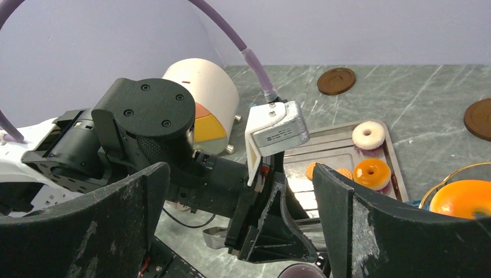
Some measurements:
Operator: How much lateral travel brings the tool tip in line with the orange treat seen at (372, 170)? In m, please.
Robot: right 0.253 m
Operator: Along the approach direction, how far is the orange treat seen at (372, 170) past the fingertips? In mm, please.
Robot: ~196 mm
